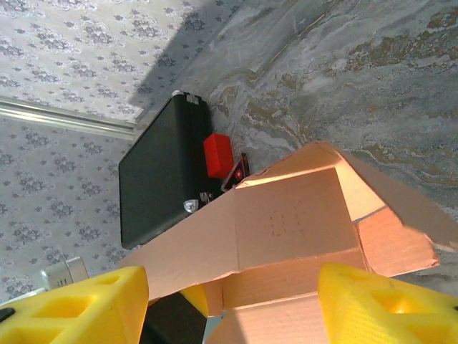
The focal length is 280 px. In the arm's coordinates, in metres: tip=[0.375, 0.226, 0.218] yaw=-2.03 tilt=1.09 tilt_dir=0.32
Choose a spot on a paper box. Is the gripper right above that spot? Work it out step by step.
Paper box: pixel (255, 247)
Spot straight below the gripper: (389, 260)
Offset right in the image ≈ -0.007 m
Offset up in the image ≈ 0.010 m
Image right, in the arm's axes = (cos(yaw), sin(yaw)) = (cos(-2.03), sin(-2.03)) = (-0.443, -0.896)
Image up, in the arm's axes = (-sin(yaw), cos(yaw)) = (0.896, -0.443)
Move = offset right × image right + offset up × image up = -0.007 × (-0.443, -0.896) + 0.010 × (0.896, -0.443) = (0.012, 0.002) m
New position = tip + move = (0.375, 0.226) + (0.012, 0.002) = (0.387, 0.228) m
Length of the move = √(0.012² + 0.002²) = 0.012 m
Lined up (within 0.02 m)? 0.012 < 0.02, so yes
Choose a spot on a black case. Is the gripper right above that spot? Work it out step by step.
Black case: pixel (162, 170)
Spot straight below the gripper: (389, 260)
Offset right in the image ≈ -0.339 m
Offset up in the image ≈ 0.128 m
Image right, in the arm's axes = (cos(yaw), sin(yaw)) = (cos(-2.03), sin(-2.03)) = (-0.443, -0.896)
Image up, in the arm's axes = (-sin(yaw), cos(yaw)) = (0.896, -0.443)
Move = offset right × image right + offset up × image up = -0.339 × (-0.443, -0.896) + 0.128 × (0.896, -0.443) = (0.265, 0.247) m
New position = tip + move = (0.375, 0.226) + (0.265, 0.247) = (0.640, 0.473) m
Length of the move = √(0.265² + 0.247²) = 0.362 m
Lined up (within 0.02 m)? 0.362 ≥ 0.02, so no
